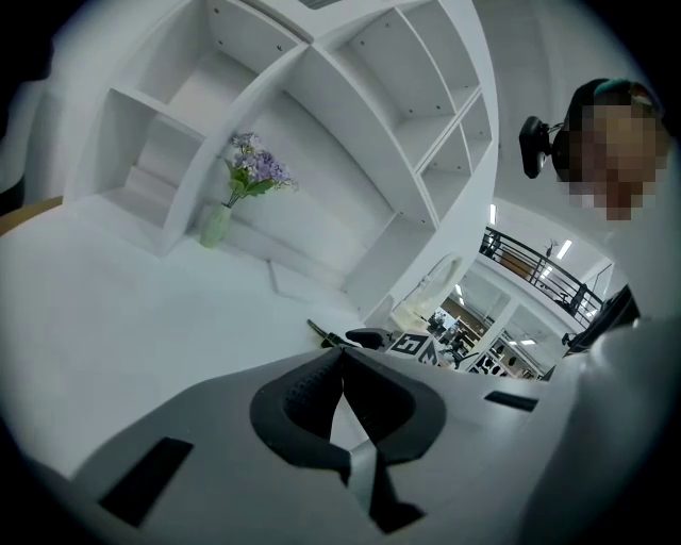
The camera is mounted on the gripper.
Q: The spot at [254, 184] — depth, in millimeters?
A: approx. 321mm
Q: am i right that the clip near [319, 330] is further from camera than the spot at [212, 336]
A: yes
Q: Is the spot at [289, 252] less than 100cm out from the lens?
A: yes
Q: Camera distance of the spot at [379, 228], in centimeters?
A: approx. 79.4cm
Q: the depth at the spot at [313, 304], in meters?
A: approx. 0.540m
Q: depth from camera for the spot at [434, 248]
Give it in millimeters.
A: approx. 1163mm
